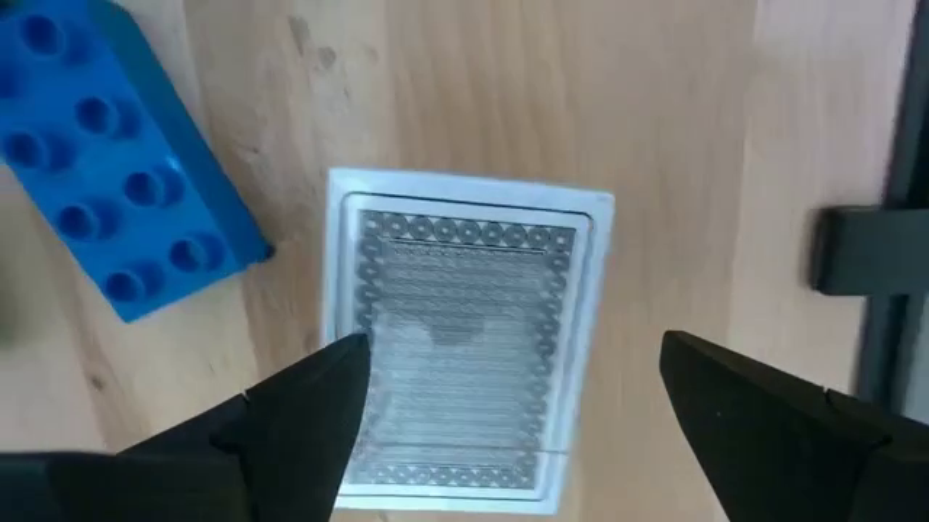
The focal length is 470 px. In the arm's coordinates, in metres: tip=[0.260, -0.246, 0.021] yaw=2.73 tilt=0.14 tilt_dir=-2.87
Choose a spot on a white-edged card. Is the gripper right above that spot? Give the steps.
White-edged card: at (457, 348)
Where the gripper would land: (511, 346)
Offset right in the image ≈ -0.012 m
Offset up in the image ≈ 0.000 m
Image right, in the arm's axes = (cos(yaw), sin(yaw)) = (cos(2.73), sin(2.73)) = (-0.916, 0.400)
Image up, in the arm's axes = (-sin(yaw), cos(yaw)) = (-0.400, -0.916)
Move = offset right · image right + offset up · image up = -0.012 · (-0.916, 0.400) + 0.000 · (-0.400, -0.916) = (0.011, -0.005) m
Target = tip + move = (0.260, -0.246) + (0.011, -0.005) = (0.271, -0.251) m
Length of the move = √(0.011² + (-0.005)²) = 0.012 m
Lined up (within 0.02 m)? 0.012 < 0.02, so yes
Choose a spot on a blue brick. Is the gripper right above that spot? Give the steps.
Blue brick: at (111, 173)
Where the gripper would land: (511, 346)
Offset right in the image ≈ -0.088 m
Offset up in the image ≈ 0.041 m
Image right, in the arm's axes = (cos(yaw), sin(yaw)) = (cos(2.73), sin(2.73)) = (-0.916, 0.400)
Image up, in the arm's axes = (-sin(yaw), cos(yaw)) = (-0.400, -0.916)
Move = offset right · image right + offset up · image up = -0.088 · (-0.916, 0.400) + 0.041 · (-0.400, -0.916) = (0.064, -0.073) m
Target = tip + move = (0.260, -0.246) + (0.064, -0.073) = (0.324, -0.319) m
Length of the move = √(0.064² + (-0.073)²) = 0.097 m
Lined up (within 0.02 m)? 0.097 ≥ 0.02, so no
